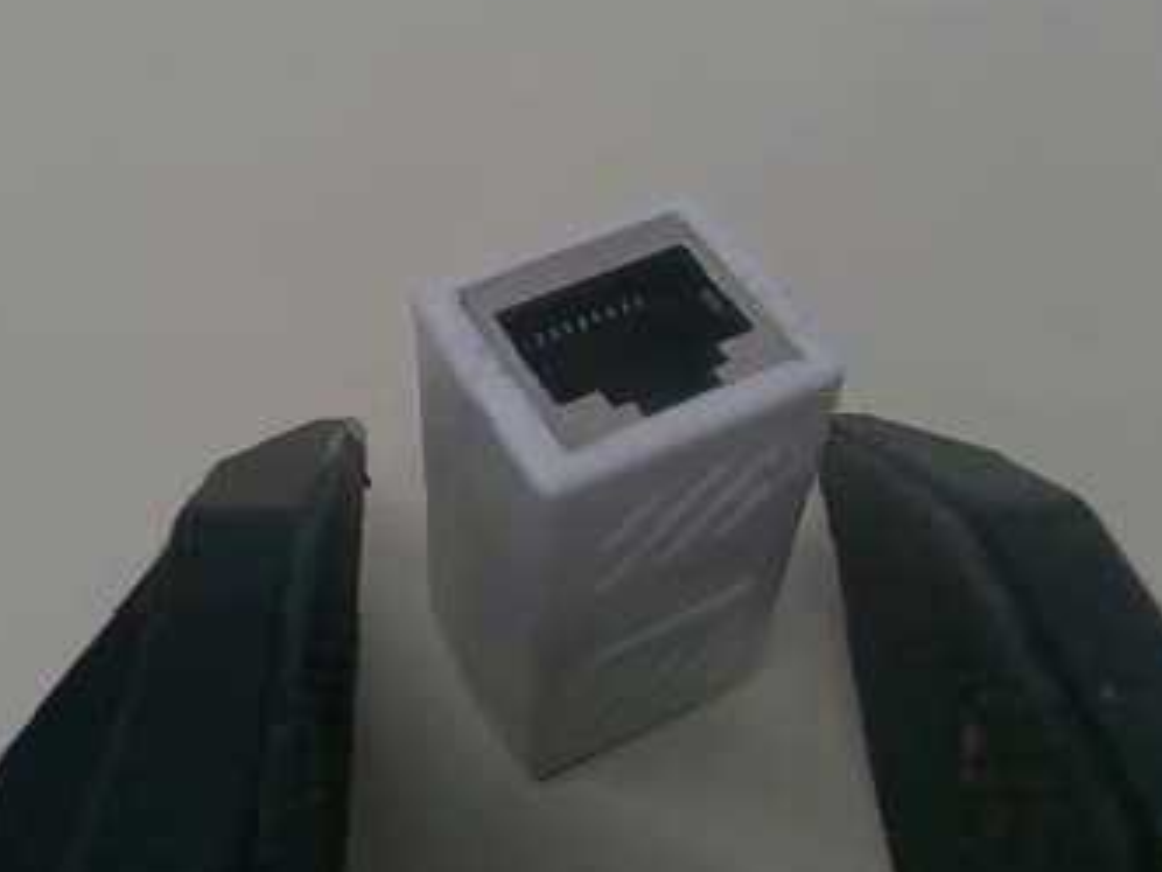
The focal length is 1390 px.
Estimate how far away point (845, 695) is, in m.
0.10
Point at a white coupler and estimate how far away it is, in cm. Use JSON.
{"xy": [617, 492], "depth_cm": 7.7}
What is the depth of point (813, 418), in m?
0.09
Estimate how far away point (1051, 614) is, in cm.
6.9
